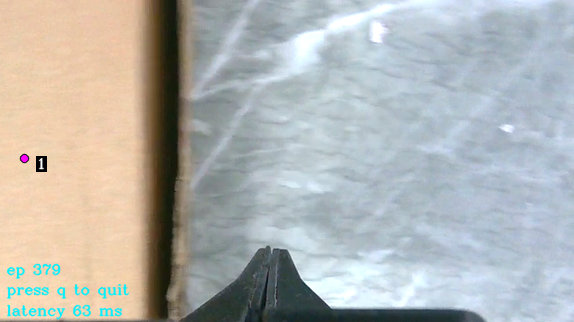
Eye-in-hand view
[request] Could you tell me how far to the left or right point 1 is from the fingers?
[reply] left 0.109 metres
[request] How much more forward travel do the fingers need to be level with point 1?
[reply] 0.040 metres
